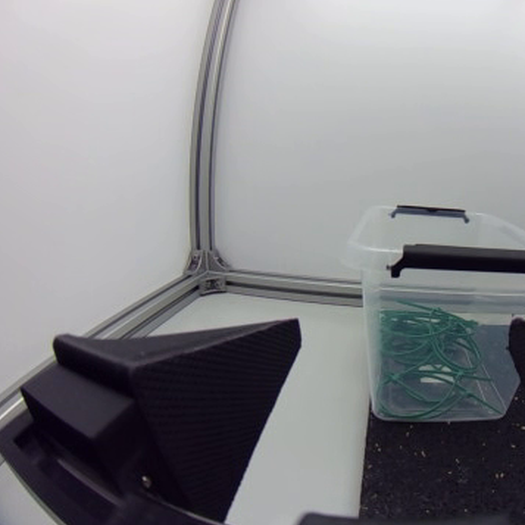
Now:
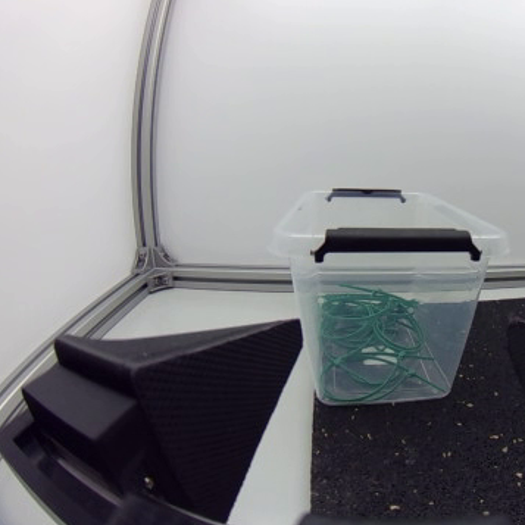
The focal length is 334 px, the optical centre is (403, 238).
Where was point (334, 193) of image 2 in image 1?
[399, 209]
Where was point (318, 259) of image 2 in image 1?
[394, 274]
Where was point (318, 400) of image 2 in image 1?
[373, 415]
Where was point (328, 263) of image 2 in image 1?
[403, 279]
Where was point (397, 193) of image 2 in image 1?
[461, 213]
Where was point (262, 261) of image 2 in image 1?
[318, 272]
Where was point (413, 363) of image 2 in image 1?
[470, 384]
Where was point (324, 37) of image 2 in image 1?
[388, 53]
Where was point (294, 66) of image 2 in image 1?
[359, 81]
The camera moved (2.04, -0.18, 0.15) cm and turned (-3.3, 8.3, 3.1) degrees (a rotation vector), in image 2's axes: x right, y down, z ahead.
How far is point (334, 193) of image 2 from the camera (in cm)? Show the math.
Match in image 1: (399, 209)
Lens distortion: small
Without the rotation = (399, 209) rotated by (3.3, -8.3, -3.1) degrees = (348, 191)
Shift in x = 348 - 334 = 14 px
Pixels from centre = 348 - 403 = -55 px
Depth = (focal length × move right - pixels from centre × move ahead) / shift = (334 × 2.04 - (-55) × 0.15) / 14 = (681.36 - (-8.25)) / 14 = 689.61 / 14 = 49.3 cm
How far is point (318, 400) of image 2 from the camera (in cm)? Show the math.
Match in image 1: (373, 415)
Lens distortion: too large to triangulate
Depth ≈ 29.7 cm
